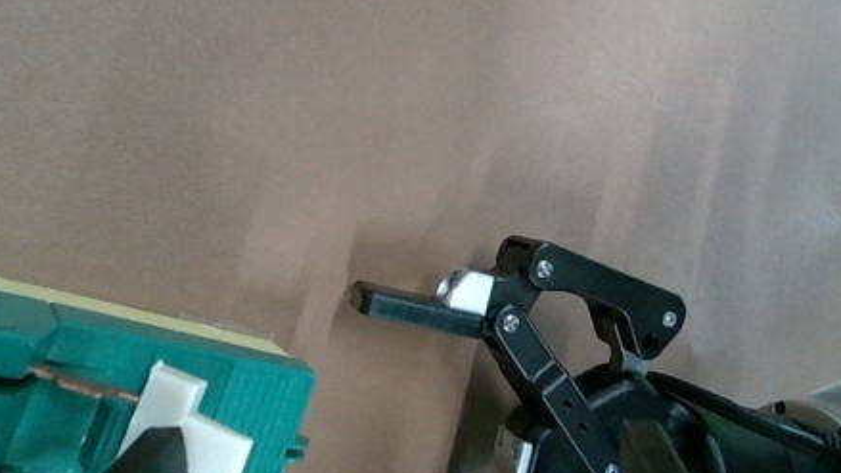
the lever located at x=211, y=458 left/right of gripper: left
